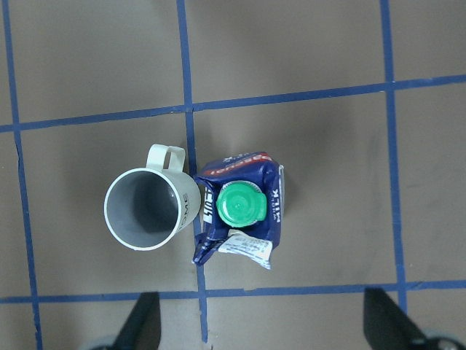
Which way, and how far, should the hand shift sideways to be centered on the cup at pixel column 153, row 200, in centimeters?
About 11.7 centimeters left.
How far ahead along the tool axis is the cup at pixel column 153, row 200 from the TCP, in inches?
10.8 inches or so.
